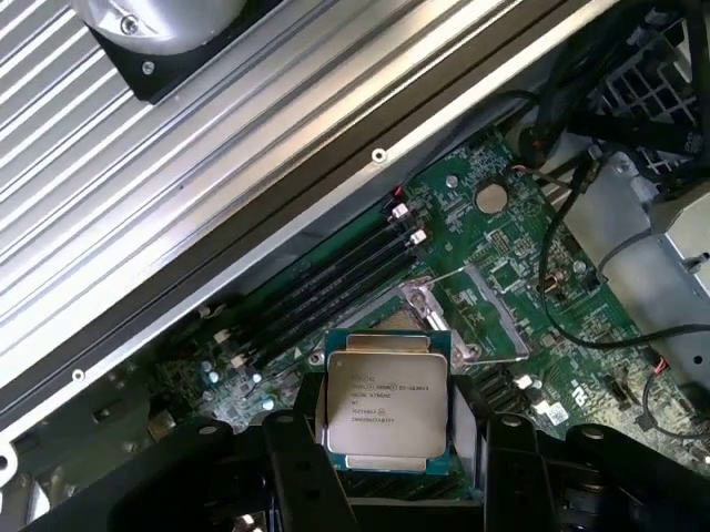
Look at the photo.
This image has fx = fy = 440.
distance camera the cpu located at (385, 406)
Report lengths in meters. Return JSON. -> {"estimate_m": 0.138}
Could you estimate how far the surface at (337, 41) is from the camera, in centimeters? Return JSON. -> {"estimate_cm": 31.8}
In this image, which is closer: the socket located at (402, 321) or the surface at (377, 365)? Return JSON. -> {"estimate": "surface at (377, 365)"}
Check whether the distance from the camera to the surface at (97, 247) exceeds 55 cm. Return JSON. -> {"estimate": false}
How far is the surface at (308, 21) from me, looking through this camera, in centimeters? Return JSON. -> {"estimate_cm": 32.0}
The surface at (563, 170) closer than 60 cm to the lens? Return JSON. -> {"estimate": true}
